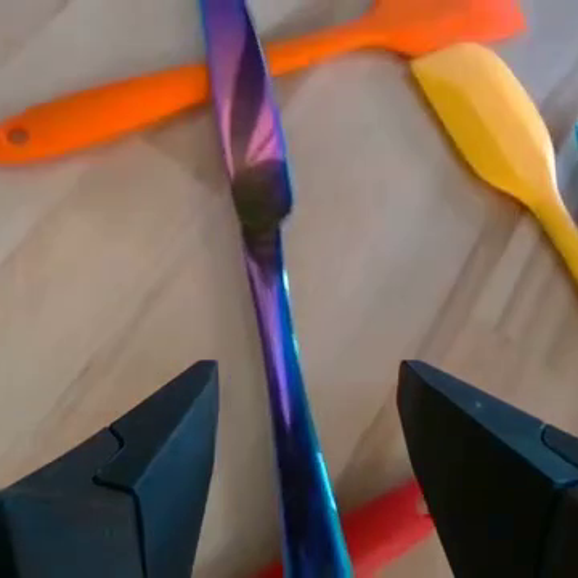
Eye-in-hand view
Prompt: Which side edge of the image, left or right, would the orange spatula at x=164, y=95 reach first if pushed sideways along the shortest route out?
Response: Left

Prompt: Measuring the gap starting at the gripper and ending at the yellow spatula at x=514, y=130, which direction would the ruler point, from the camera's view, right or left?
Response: Right

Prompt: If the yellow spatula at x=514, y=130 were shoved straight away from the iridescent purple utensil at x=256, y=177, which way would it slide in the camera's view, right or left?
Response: Right

